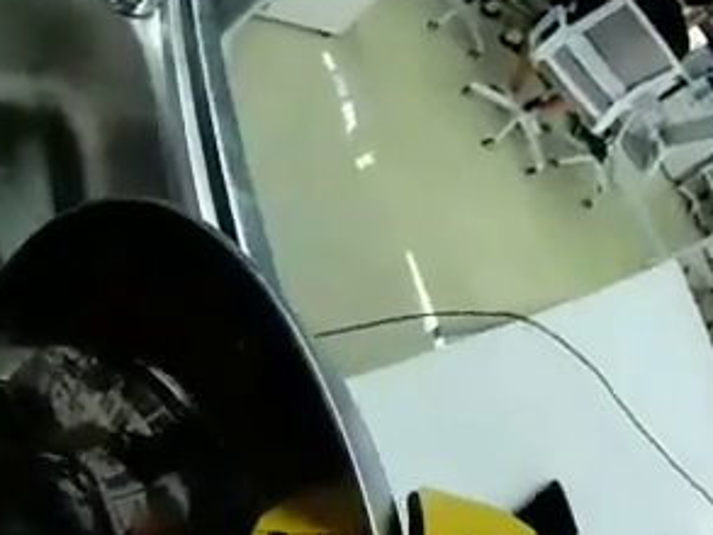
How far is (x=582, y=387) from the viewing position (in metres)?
0.587

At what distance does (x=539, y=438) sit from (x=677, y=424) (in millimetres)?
423

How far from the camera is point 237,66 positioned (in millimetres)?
1612

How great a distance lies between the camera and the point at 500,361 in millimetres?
513

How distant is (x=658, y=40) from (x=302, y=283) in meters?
1.751

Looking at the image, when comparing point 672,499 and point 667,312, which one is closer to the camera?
point 672,499

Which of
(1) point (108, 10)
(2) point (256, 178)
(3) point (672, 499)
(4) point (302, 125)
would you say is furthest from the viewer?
(4) point (302, 125)

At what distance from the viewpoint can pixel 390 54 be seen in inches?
87.85

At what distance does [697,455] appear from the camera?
728mm

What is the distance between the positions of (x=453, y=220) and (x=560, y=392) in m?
1.465

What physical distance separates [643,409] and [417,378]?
0.452m

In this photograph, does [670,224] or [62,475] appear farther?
[670,224]

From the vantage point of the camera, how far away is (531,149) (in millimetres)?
2611

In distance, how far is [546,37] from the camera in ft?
6.737

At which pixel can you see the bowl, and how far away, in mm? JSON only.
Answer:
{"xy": [122, 448], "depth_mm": 158}

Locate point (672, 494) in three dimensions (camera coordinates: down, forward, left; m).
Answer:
(0.359, 0.625, -0.469)

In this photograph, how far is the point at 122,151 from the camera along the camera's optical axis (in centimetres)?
38.1

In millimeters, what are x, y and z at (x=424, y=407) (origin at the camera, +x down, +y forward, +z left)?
(120, 428, -57)
